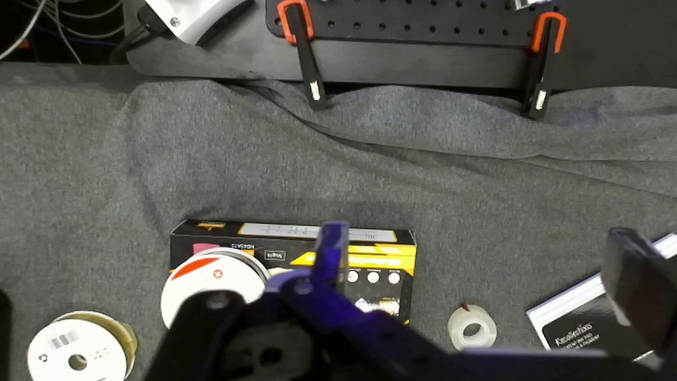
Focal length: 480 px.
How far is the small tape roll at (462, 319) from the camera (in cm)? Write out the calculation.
Actual size ≈ 5.5 cm
Opposite edges: (448, 329), (495, 323)
Size in pixels = √((495 - 448)² + (329 - 323)²) = 47 px
Depth = focal length · actual size / size in pixels = 480 · 5.5 / 47 = 56.2 cm
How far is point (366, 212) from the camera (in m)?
0.539
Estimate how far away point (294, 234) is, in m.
0.493
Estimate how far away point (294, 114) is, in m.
0.498
